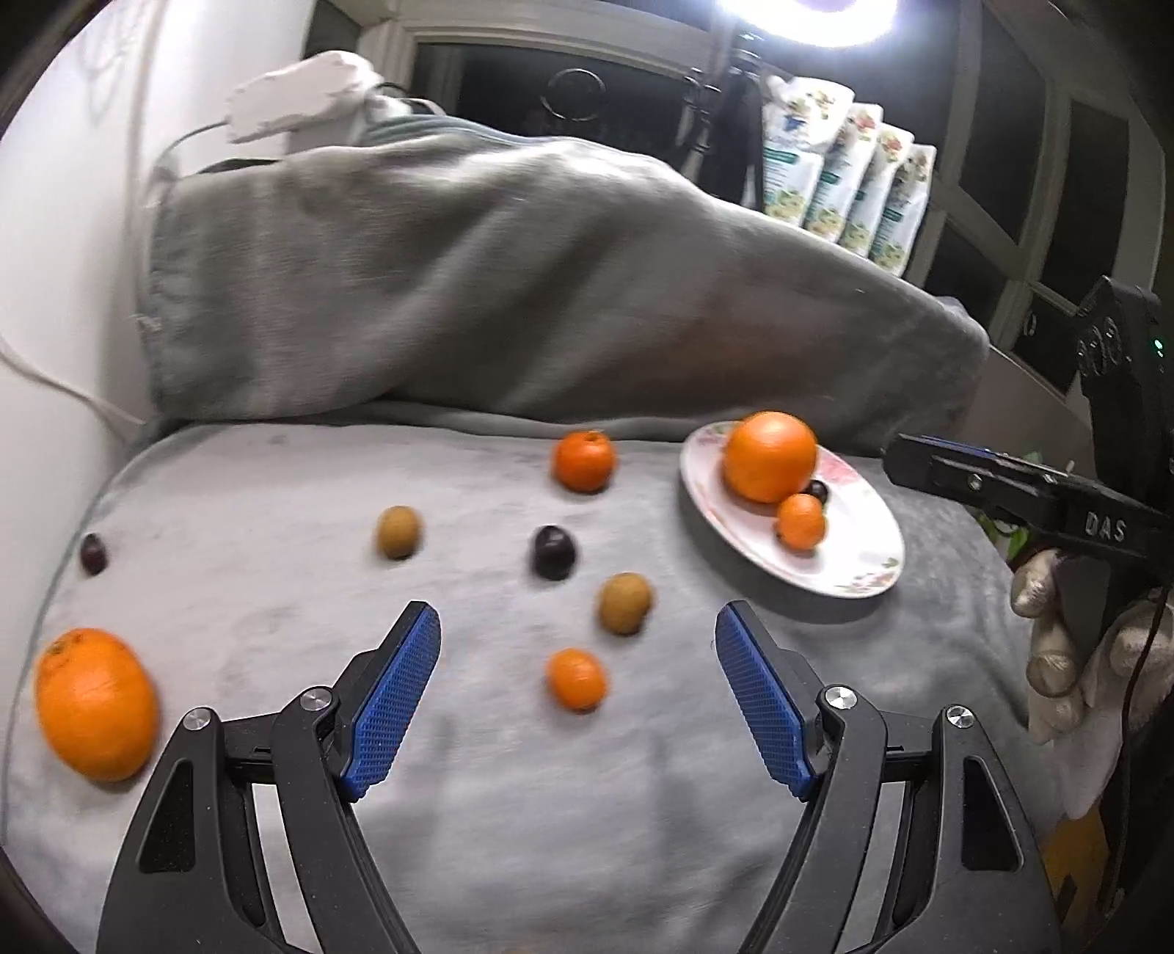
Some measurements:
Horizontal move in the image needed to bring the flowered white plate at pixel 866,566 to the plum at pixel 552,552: left.
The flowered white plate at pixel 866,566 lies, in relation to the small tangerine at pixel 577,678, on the right side of it in the image.
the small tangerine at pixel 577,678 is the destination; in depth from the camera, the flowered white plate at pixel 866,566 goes closer
